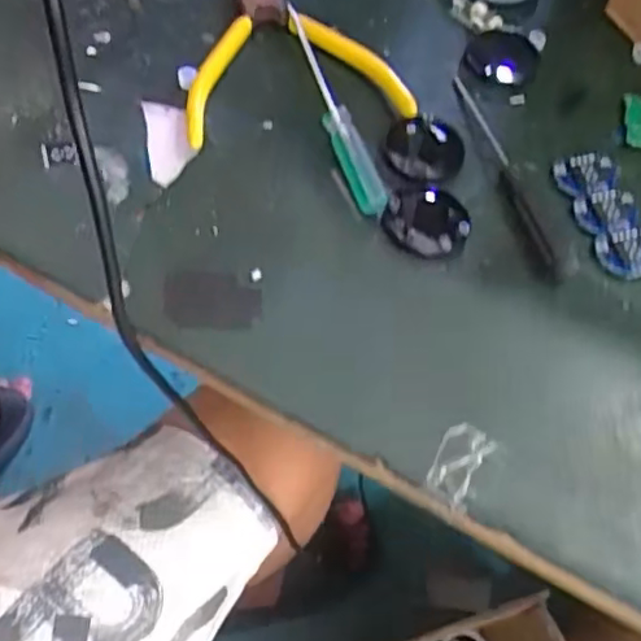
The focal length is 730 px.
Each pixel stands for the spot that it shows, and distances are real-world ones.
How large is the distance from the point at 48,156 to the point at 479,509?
0.776ft

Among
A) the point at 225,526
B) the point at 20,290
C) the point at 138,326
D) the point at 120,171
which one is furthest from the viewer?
the point at 20,290

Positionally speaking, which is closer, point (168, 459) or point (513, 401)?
point (513, 401)

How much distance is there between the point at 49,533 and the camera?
1.453 ft

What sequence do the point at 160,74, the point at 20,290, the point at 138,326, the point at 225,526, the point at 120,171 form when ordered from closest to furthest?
the point at 138,326, the point at 120,171, the point at 160,74, the point at 225,526, the point at 20,290

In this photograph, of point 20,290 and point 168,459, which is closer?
point 168,459

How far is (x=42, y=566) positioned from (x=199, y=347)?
220 mm

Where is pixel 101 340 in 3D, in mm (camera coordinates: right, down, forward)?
(-320, 29, 1057)

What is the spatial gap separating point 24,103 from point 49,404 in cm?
80.3

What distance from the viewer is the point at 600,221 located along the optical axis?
13.12 inches

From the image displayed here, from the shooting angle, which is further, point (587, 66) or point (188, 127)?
point (587, 66)

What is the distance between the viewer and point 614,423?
0.292 m

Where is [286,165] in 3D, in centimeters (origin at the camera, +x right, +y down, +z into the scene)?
(-1.6, -7.2, 33.5)

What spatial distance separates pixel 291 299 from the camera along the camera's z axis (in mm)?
305

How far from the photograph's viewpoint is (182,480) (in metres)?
0.459

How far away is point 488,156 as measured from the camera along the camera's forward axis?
1.135 feet

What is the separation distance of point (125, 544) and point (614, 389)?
29.2 centimetres

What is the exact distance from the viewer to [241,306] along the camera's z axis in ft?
0.985

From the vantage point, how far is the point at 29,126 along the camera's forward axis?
1.088ft

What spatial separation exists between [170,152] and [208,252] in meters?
0.057

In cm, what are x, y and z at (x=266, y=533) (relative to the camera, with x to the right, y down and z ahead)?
(-3.6, 14.3, 49.0)

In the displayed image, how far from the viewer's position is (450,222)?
32.6 centimetres

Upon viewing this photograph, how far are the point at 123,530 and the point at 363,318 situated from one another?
0.753ft
